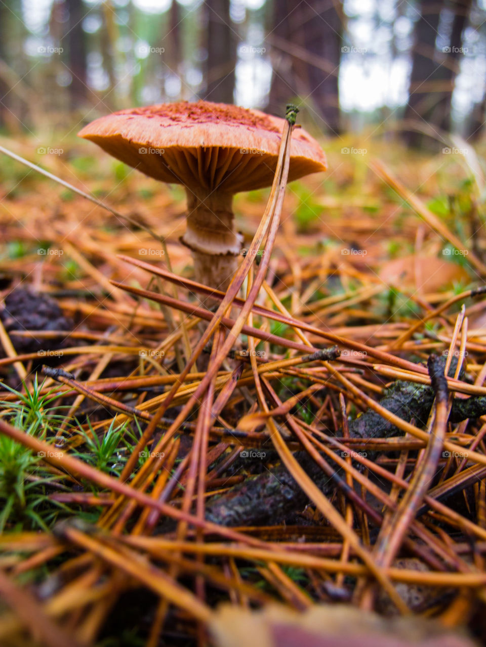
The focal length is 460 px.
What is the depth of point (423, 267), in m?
0.110
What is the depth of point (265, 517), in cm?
5.5
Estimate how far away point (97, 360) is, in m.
0.084
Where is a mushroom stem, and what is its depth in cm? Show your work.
Pixel: (211, 236)
Endpoints: (205, 190), (219, 289)
Size in the image = sqrt((219 - 205)^2 + (289 - 190)^2) = 100 px
True size ≈ 1.8 cm
Depth = focal length * true size / size in the image = 460 * 1.8 / 100 = 8.3 cm
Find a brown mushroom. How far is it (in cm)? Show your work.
Pixel: (206, 167)
Endpoints: (106, 116), (295, 178)
Size in the image = sqrt((295 - 106)^2 + (178 - 116)^2) = 199 px
True size ≈ 3.2 cm
Depth = focal length * true size / size in the image = 460 * 3.2 / 199 = 7.4 cm
